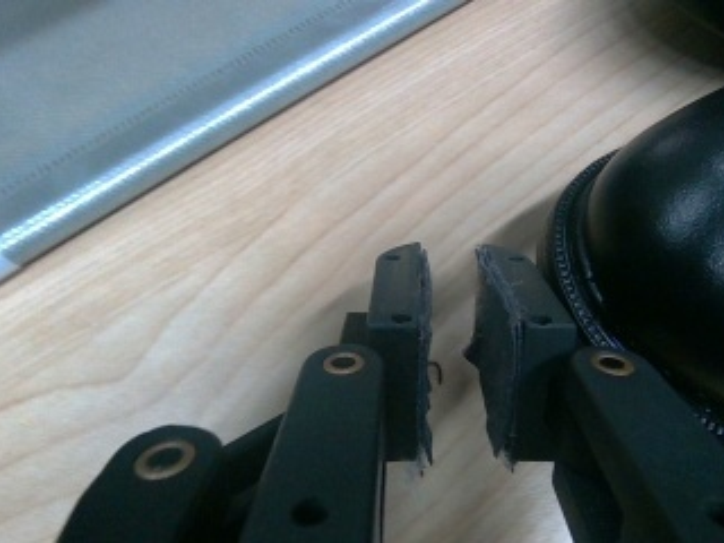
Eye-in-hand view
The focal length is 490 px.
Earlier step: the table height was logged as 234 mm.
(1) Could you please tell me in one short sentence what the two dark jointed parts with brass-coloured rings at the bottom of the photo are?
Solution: They are the fingers of a gripper.
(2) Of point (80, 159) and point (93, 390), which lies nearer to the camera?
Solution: Point (93, 390) is closer.
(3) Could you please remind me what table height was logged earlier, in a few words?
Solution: 234 mm
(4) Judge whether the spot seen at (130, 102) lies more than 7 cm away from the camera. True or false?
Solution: True
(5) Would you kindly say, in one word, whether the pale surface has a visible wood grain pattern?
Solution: Yes
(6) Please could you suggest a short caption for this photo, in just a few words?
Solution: Open gripper above a pale tabletop
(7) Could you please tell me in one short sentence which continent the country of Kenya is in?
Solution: Kenya is in Africa.
